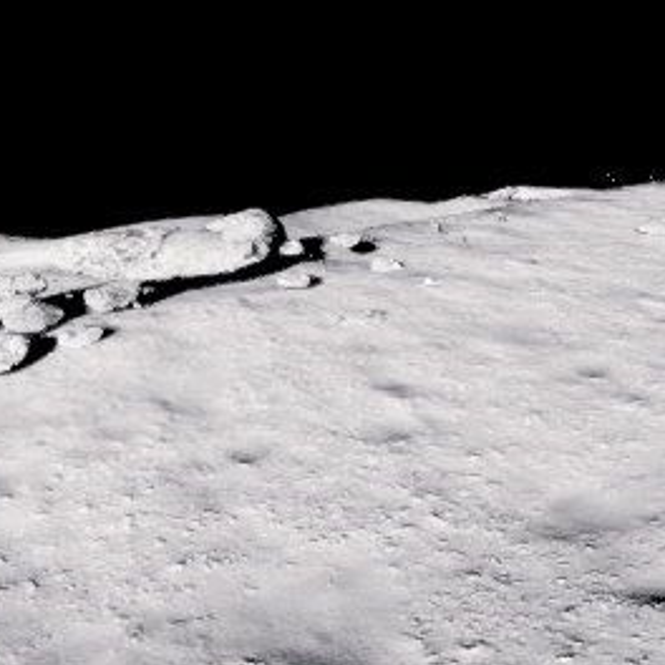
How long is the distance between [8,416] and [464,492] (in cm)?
490

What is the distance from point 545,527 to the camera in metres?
6.34

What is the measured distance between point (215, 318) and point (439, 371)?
3.41 m

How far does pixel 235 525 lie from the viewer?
6656 millimetres

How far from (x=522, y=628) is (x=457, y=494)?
1.91 metres

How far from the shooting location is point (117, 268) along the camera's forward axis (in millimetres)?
12420

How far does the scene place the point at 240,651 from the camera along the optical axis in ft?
17.1

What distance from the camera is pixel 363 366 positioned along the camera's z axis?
9535mm

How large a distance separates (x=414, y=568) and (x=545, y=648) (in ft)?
4.38

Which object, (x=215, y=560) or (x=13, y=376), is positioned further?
(x=13, y=376)

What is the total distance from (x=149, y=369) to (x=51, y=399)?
1.13 metres

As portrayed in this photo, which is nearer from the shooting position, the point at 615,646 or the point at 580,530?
the point at 615,646

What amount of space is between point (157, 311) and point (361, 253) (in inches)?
175

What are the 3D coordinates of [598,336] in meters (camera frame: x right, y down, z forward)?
(3.43, 0.07, 10.03)

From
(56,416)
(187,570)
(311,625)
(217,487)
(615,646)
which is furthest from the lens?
(56,416)

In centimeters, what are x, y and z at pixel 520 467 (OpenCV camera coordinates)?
(176, 127, 730)

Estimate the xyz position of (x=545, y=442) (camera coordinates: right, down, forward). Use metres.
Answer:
(2.11, 1.10, 7.72)

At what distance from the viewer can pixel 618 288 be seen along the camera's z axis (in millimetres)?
11726

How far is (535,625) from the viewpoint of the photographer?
509 cm

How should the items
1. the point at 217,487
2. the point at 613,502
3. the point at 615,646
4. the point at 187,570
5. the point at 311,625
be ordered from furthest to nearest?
the point at 217,487 > the point at 613,502 > the point at 187,570 > the point at 311,625 > the point at 615,646

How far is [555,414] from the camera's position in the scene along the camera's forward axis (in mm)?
8223

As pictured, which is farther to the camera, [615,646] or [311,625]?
[311,625]

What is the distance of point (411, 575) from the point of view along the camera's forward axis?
19.2 feet
